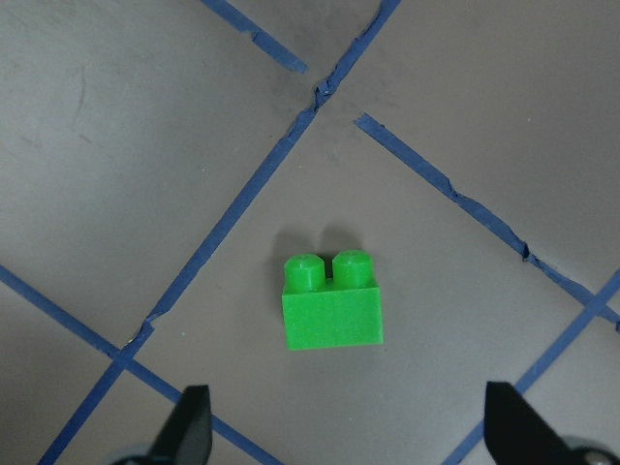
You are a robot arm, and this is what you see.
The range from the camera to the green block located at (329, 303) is 0.259 m.
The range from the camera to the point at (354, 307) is 0.259 m.
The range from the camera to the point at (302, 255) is 0.276 m.
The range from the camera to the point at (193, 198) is 0.284 m.
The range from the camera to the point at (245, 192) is 0.283 m.
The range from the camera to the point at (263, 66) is 0.270 m.
